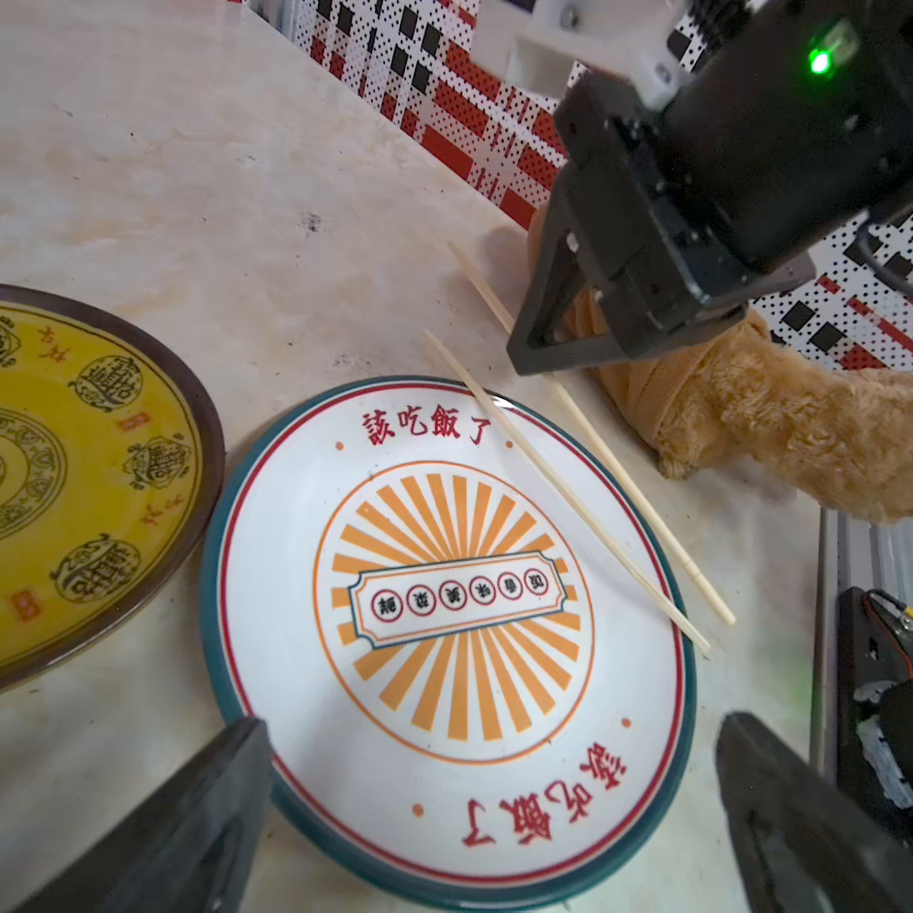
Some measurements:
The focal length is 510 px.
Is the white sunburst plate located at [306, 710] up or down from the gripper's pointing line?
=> down
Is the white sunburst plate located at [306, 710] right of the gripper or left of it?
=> left
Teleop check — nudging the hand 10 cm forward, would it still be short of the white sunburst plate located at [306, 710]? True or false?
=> false
